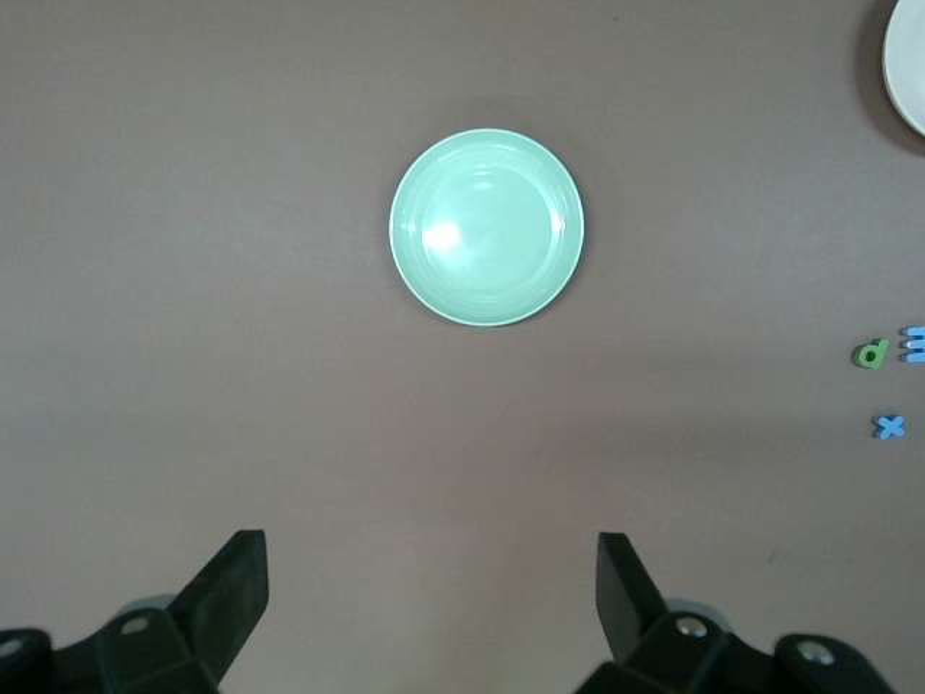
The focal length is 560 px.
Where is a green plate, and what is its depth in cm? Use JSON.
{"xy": [486, 224], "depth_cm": 59.2}
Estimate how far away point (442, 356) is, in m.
0.62
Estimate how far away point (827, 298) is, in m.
0.59
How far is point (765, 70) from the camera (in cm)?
56.5
